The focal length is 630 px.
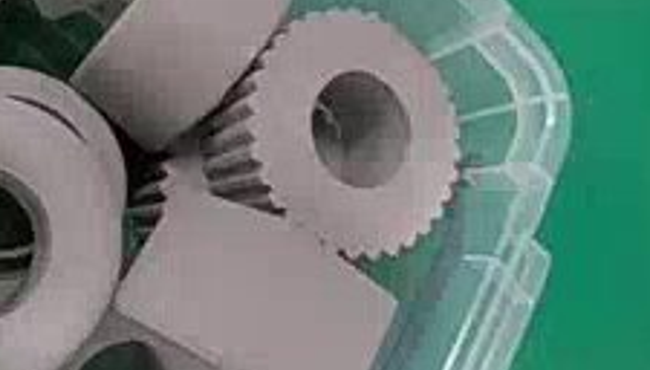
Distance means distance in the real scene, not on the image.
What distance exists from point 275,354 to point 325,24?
13.6 cm

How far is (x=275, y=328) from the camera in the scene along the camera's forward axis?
0.192 metres

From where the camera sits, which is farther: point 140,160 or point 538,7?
point 538,7

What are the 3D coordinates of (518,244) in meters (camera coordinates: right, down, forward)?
(0.073, 0.022, 0.256)

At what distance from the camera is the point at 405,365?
24.2 centimetres

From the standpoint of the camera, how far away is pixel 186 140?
273 millimetres

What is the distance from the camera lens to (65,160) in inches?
7.60

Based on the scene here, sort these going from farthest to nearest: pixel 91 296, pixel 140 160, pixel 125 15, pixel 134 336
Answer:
pixel 140 160, pixel 134 336, pixel 125 15, pixel 91 296

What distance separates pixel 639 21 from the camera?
55.5 centimetres

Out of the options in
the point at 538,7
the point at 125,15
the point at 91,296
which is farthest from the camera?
the point at 538,7

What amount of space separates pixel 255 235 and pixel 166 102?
0.245 feet

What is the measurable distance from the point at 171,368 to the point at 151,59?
0.133 m

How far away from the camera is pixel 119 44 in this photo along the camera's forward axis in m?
0.231

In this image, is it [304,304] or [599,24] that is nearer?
[304,304]

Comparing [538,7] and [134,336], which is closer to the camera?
[134,336]

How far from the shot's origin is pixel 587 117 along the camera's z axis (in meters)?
0.508

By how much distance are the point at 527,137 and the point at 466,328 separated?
87mm

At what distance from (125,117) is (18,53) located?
0.085 meters

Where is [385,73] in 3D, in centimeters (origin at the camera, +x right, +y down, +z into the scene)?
(2.5, -4.8, 27.2)

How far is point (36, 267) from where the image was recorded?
7.95 inches

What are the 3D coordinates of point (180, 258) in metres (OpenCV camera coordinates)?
(-0.048, 0.024, 0.204)

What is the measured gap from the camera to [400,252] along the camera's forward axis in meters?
0.286

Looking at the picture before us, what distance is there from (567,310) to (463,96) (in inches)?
9.50
